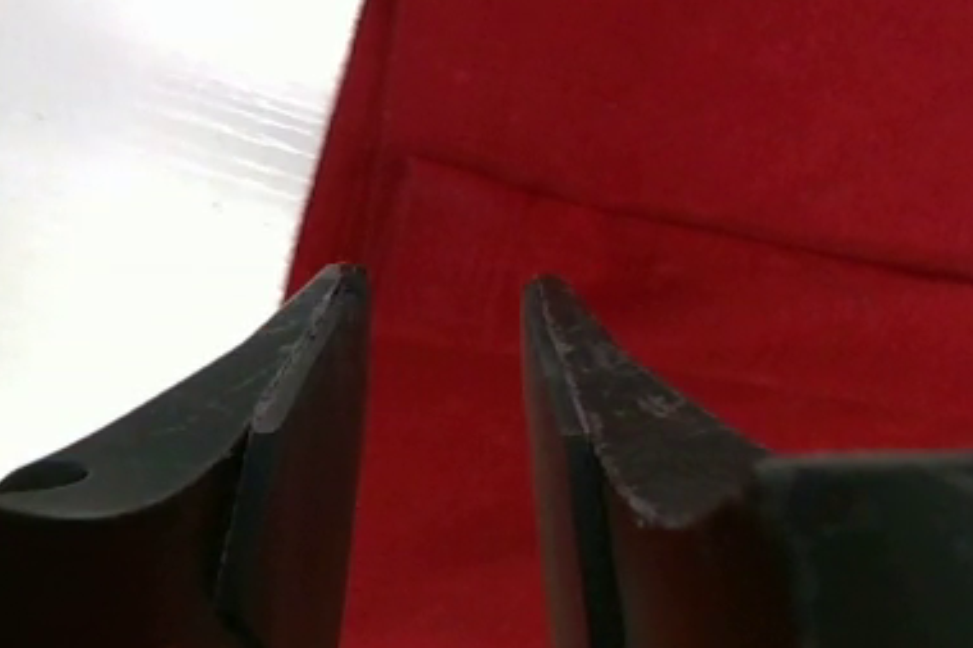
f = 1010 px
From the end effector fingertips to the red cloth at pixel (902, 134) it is 10.7 cm.
